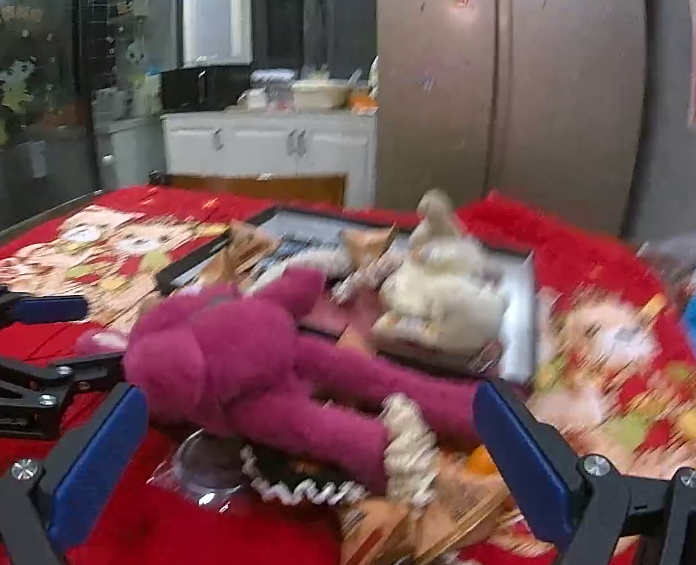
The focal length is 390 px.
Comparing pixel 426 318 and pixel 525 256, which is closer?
pixel 426 318

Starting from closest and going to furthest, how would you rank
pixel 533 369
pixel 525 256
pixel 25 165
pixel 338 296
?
pixel 533 369 < pixel 338 296 < pixel 525 256 < pixel 25 165

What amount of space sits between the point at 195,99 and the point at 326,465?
2.134 meters

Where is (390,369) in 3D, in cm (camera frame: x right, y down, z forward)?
(2.3, 4.7, 20.8)

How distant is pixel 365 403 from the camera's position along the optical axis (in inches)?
7.87

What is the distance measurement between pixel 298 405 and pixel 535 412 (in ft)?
0.560

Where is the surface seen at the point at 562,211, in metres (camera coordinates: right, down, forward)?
(0.712, -0.224, 1.140)

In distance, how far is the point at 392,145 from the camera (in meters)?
1.255

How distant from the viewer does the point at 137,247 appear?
0.449 m

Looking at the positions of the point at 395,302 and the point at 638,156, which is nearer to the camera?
the point at 395,302

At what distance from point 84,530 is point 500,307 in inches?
10.63

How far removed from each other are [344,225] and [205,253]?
0.545ft

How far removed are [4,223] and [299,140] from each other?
149.5cm

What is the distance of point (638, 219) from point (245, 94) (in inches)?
76.15

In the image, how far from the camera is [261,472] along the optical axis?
16.6 cm

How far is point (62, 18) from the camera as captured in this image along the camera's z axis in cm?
118.9

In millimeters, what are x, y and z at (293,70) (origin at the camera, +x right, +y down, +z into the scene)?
(-302, -1260, 2077)

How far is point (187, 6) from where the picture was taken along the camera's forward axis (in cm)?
187.8

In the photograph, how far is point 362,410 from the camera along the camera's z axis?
7.93 inches

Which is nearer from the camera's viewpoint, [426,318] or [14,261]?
[426,318]

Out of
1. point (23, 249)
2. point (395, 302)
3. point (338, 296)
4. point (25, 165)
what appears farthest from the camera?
point (25, 165)

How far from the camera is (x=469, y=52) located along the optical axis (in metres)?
1.020

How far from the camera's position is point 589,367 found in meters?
0.280
